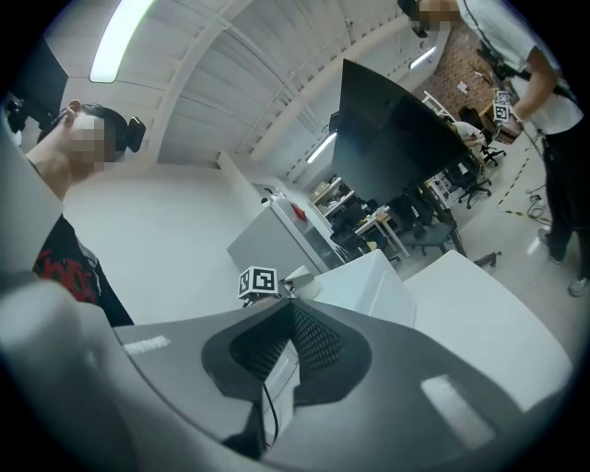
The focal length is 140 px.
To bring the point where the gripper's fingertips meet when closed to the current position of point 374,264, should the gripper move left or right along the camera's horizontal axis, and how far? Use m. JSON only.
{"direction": "right", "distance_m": 0.212}

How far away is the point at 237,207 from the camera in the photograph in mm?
1588

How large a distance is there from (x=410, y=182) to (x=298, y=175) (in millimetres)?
3362

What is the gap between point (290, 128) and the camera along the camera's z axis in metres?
2.243

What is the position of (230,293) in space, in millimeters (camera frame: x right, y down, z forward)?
(-476, 456, 932)

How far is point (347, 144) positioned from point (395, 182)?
493 mm

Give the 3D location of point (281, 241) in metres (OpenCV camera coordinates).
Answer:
(-0.077, 0.054, 0.841)

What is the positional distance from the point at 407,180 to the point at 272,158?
258.7 centimetres

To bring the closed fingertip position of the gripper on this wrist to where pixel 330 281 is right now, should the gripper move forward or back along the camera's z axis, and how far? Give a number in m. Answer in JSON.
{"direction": "forward", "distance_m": 0.323}

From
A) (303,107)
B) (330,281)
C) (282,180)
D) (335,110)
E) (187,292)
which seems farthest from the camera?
(282,180)

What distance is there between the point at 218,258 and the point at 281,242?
0.596 m

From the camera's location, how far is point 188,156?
4.760 feet

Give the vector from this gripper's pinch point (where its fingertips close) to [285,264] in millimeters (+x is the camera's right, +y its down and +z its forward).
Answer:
(-48, 144, 739)

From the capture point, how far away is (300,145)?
2875mm

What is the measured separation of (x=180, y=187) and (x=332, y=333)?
1684mm

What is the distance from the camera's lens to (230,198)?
1607mm

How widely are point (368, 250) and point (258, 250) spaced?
1.069m

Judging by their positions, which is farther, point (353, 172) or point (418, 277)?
point (353, 172)

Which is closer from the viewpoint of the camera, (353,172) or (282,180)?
(353,172)

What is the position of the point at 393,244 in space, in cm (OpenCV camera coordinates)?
(187.3, 23.7, 231.0)

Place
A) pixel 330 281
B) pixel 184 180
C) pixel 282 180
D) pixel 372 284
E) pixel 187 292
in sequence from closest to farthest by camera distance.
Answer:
pixel 372 284 < pixel 330 281 < pixel 187 292 < pixel 184 180 < pixel 282 180

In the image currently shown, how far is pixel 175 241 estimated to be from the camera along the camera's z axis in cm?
86.2

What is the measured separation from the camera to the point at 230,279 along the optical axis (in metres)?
1.002

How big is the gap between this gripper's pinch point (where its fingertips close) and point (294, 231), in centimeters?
69.0

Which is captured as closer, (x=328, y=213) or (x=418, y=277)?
(x=418, y=277)

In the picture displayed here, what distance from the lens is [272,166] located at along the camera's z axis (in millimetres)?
2924

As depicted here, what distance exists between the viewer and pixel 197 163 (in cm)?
164.9
